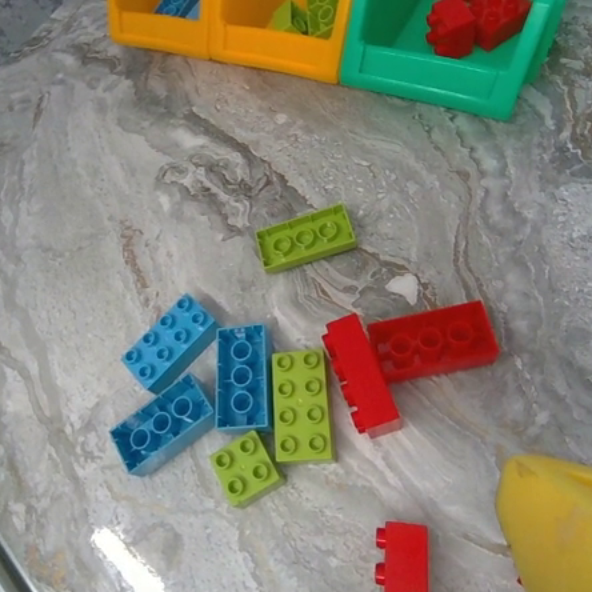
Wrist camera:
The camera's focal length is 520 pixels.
Q1. How far does the arm still need to advance before the fingertips are even with the red brick at <403, 568>?
1. 2.5 centimeters
2. 9.1 centimeters
3. 17.3 centimeters
4. 4.8 centimeters
A1. 2

Q2. Should the hand be moved left or right to match up with the red brick at <403, 568>?
1. left
2. right
A2. 2

Q3. vertical distance from gripper axis to the red brick at <403, 568> (end-effector frame)?
1. down by 14.7 centimeters
2. up by 14.7 centimeters
A3. 1

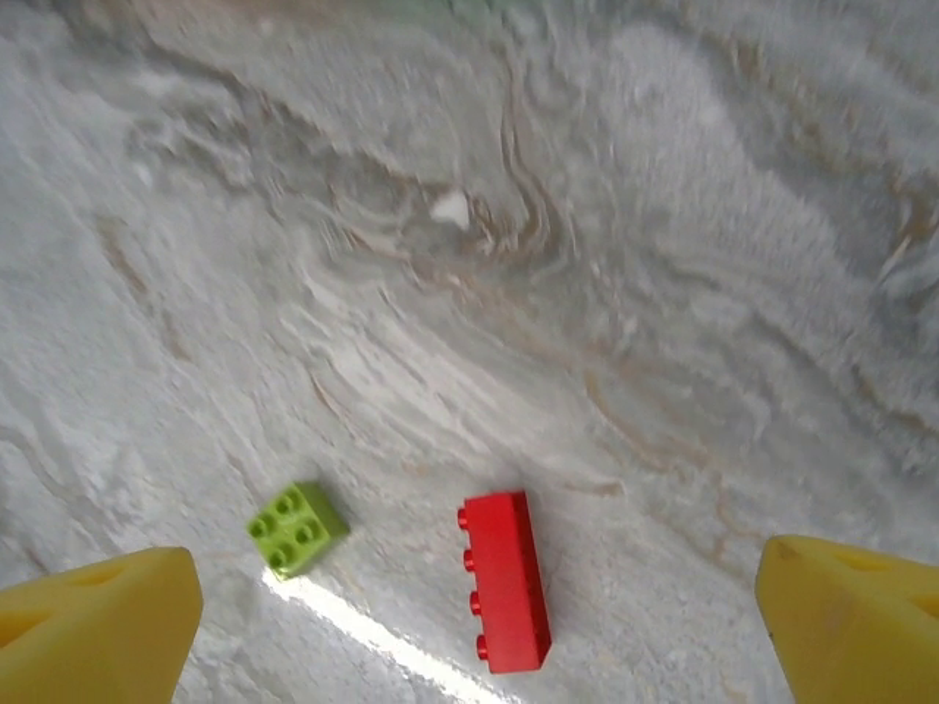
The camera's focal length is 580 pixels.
Q4. How far does the arm still need to advance before the fingertips are even with the red four-stud lego at <503, 580>?
1. 14.2 centimeters
2. 8.7 centimeters
3. 38.2 centimeters
4. 23.3 centimeters
A4. 2

Q5. Should the hand be moved left or right to match up with the red four-stud lego at <503, 580>?
1. right
2. left
A5. 1

Q6. vertical distance from gripper axis to the red four-stud lego at <503, 580> (end-effector frame)?
1. up by 9.6 centimeters
2. down by 9.6 centimeters
A6. 2

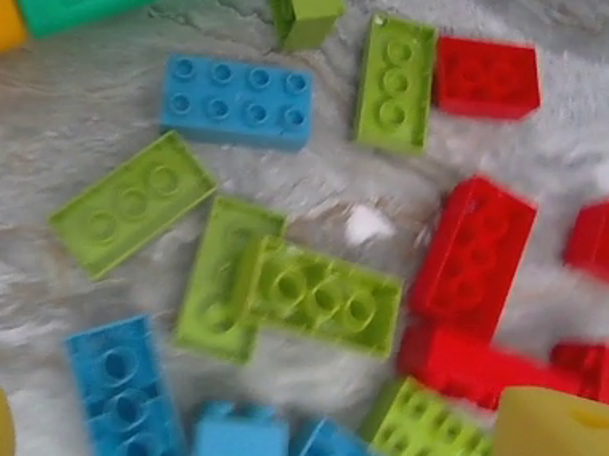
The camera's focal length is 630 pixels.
Q7. How far does the arm still need to advance before the fingertips are even with the small blue brick at <239, 442>?
1. 6.0 centimeters
2. 14.2 centimeters
3. 9.2 centimeters
A7. 3

Q8. vertical distance from gripper axis to the small blue brick at <239, 442> (end-effector frame)?
1. up by 10.5 centimeters
2. down by 10.5 centimeters
A8. 2

